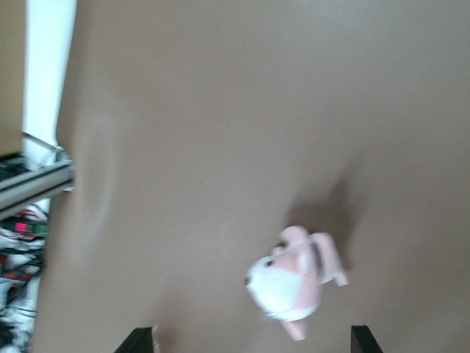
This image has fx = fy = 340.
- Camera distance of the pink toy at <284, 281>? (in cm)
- around 49.5 centimeters
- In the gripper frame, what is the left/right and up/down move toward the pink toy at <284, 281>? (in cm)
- 2.9 centimeters to the right, then 8.4 centimeters down
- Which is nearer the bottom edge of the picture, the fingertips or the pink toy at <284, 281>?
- the fingertips
